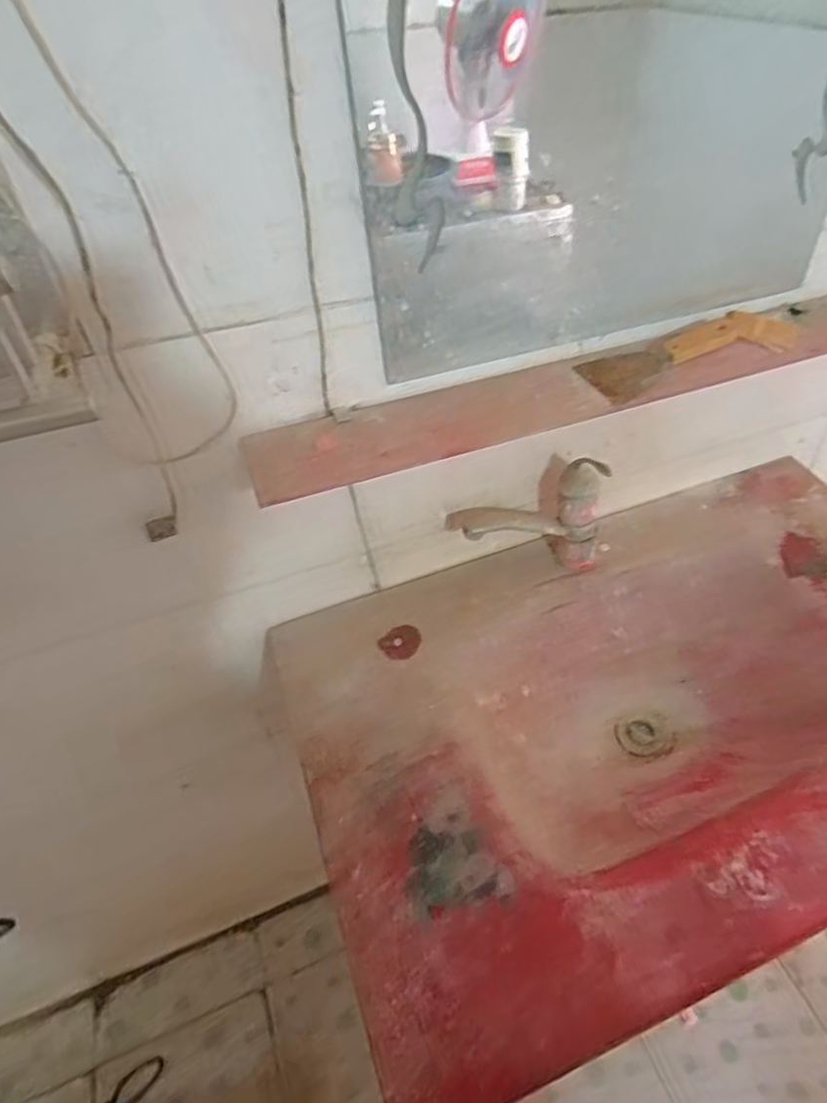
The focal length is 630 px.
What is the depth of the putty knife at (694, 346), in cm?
66.8
